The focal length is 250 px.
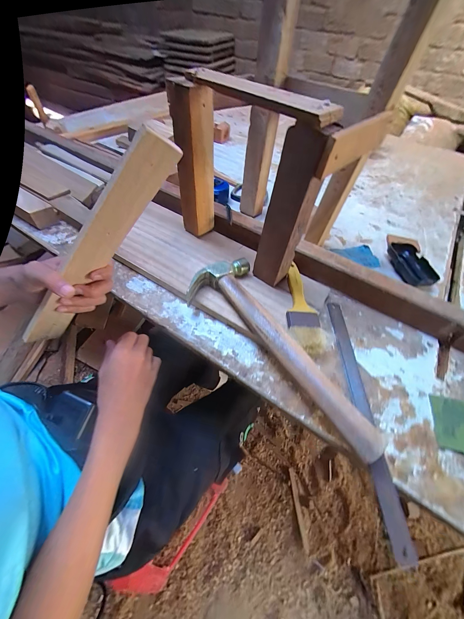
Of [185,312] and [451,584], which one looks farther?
[451,584]

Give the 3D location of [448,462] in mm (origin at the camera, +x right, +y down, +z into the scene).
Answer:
(244, 172, 282)

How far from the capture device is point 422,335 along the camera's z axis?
39.1 cm

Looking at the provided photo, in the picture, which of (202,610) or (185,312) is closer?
(185,312)

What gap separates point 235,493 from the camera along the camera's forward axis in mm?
865

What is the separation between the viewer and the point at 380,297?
1.301 feet

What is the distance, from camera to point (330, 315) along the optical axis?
0.40m

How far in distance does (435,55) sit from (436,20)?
1.517 ft

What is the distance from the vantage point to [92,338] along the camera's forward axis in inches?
42.26

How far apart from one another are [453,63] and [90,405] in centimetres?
213.9

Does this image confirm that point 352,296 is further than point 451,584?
No

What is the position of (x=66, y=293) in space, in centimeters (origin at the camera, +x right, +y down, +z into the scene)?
(-17.7, -1.7, 26.7)

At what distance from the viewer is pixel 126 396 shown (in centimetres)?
29.4

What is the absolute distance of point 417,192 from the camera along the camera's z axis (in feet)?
2.23

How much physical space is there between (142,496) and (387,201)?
81.8 centimetres

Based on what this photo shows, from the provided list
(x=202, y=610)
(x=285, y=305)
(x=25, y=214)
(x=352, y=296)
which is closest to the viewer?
(x=285, y=305)

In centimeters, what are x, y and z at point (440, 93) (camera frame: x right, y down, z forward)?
(117.7, -121.9, 141.0)

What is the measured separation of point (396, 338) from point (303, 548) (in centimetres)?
80.5

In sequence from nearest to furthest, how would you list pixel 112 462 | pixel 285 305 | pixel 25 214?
1. pixel 112 462
2. pixel 285 305
3. pixel 25 214

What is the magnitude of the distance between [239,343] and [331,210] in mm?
290

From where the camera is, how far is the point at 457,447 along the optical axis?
287mm

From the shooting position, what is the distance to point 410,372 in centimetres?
34.6

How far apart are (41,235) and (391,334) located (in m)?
0.65
